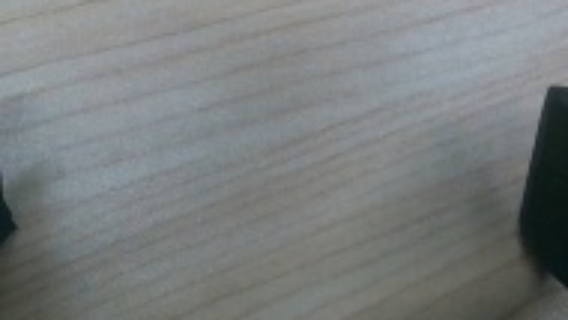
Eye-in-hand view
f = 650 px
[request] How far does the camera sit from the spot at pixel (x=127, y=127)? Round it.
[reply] It's roughly 11 cm from the lens.
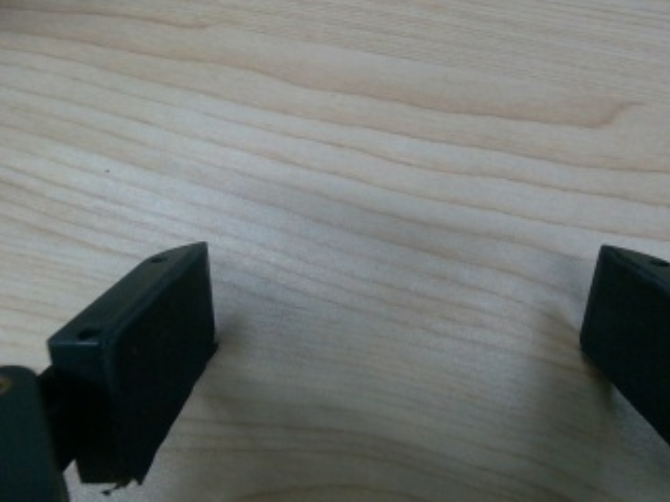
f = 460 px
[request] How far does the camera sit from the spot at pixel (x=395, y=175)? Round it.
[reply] It's roughly 12 cm from the lens.
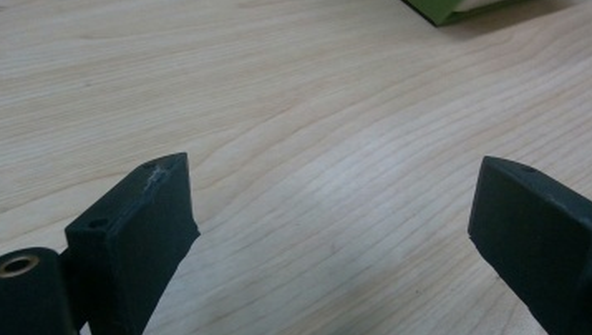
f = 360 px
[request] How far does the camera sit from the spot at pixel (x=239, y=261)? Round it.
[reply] It's roughly 13 cm from the lens.
